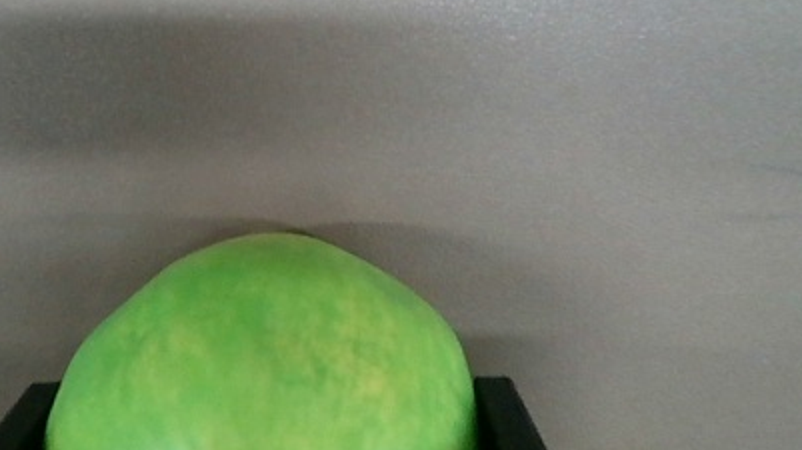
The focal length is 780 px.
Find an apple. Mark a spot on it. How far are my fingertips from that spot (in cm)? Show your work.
Where the fingertips would meet: at (272, 402), depth ≈ 16.4 cm
Apple: at (263, 427), depth ≈ 10.7 cm
Ahead = object depth − fingertip depth = 10.7 − 16.4 = -5.7 cm
Right of the fingertips ≈ 0.2 cm
Down from the fingertips ≈ -1.7 cm
Straight-line distance = √(ahead² + right² + down²) = √((-5.7)² + 0.2² + (-1.7)²) = 6.0 cm
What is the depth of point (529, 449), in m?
0.123
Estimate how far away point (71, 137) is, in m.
0.164
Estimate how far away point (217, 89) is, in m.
0.161
